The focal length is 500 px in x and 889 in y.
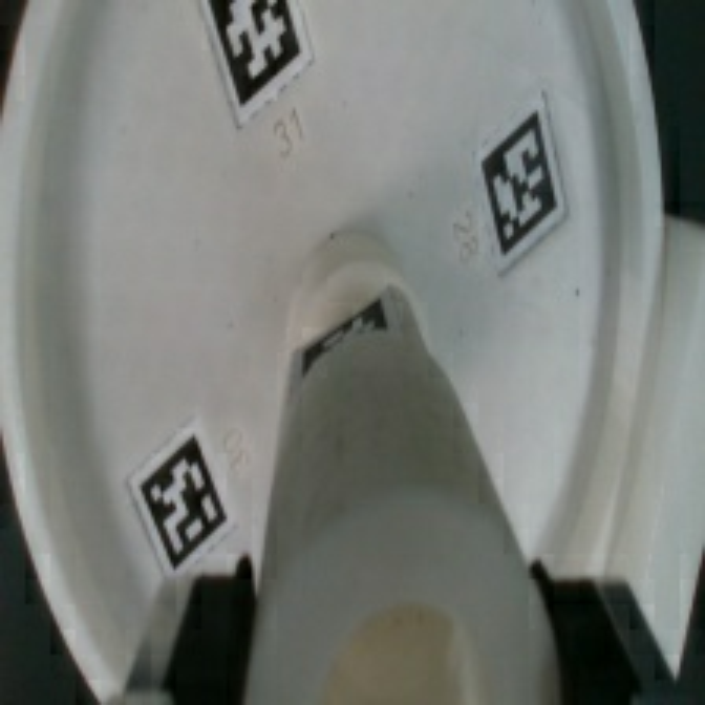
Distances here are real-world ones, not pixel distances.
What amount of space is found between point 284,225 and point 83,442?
74 millimetres

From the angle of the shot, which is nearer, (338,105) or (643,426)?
(338,105)

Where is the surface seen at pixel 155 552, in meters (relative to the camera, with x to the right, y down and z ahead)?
(-0.067, 0.039, 0.167)

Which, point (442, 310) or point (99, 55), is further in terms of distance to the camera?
point (442, 310)

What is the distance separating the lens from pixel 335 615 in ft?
0.210

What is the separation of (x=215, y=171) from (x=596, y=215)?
0.124 metres

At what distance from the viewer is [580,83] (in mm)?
160

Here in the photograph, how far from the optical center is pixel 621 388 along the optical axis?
0.575 feet

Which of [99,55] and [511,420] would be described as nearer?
[99,55]

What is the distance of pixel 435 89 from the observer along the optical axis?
0.154m

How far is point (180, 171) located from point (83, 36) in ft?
0.103

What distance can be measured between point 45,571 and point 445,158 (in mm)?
141

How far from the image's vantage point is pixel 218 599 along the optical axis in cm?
8.1

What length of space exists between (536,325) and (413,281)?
1.79 inches

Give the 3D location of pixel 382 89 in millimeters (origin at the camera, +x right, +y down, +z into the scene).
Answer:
(8, -44, 152)

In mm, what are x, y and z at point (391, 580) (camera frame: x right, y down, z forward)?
(4, 17, 64)

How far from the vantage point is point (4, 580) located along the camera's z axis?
0.163 meters

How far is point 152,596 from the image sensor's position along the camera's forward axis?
16.9 cm

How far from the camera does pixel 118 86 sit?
0.141m

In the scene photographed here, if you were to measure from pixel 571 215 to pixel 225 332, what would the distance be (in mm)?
116

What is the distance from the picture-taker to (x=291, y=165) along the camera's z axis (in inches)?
5.97
